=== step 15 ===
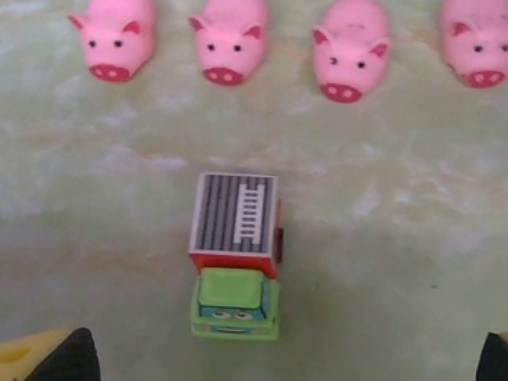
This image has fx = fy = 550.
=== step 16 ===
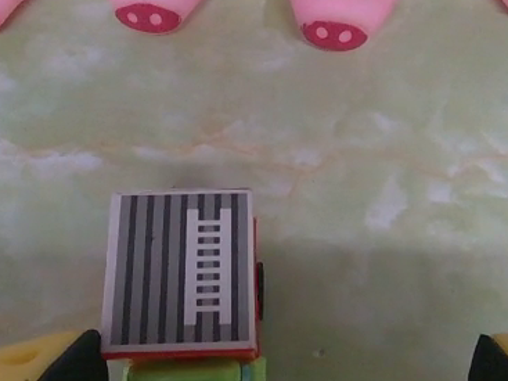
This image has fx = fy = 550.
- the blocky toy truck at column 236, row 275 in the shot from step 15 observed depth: 0.174 meters
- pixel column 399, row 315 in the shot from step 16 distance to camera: 0.129 meters
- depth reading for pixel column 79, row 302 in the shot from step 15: 0.207 meters
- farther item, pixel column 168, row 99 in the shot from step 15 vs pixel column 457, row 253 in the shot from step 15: Pixel column 168, row 99 in the shot from step 15
